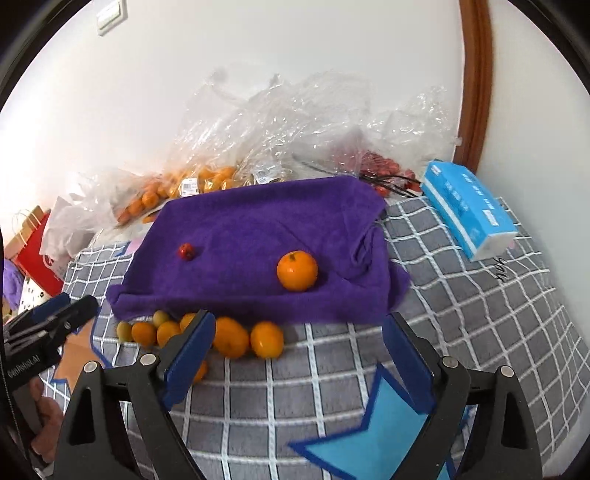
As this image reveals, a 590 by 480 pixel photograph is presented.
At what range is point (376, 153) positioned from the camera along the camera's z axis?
1.268 ft

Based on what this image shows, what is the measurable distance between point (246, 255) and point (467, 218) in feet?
0.96

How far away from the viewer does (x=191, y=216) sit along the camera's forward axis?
0.35 m

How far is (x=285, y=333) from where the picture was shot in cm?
21.9

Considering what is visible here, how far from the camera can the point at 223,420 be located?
157 mm

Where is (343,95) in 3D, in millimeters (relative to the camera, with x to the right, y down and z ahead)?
(55, -196, 233)

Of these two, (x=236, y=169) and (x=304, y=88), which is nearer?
(x=304, y=88)

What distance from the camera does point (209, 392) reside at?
178mm

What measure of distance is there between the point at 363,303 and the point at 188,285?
8.40 inches

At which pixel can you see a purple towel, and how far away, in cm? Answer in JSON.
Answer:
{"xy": [257, 221], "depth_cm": 33.3}

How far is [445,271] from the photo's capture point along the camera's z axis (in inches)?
9.00

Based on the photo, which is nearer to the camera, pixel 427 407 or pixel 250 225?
pixel 427 407

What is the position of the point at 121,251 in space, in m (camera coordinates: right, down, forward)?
(-0.340, -0.001, 0.337)

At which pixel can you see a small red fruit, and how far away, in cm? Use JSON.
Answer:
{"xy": [186, 250], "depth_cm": 28.8}

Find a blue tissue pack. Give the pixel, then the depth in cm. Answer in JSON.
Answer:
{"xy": [468, 209], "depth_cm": 22.6}

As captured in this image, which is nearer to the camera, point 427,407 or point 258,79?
point 427,407

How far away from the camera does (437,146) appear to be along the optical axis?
374mm

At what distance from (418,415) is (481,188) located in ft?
0.99

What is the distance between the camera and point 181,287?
0.27 meters

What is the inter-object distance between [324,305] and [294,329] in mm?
43
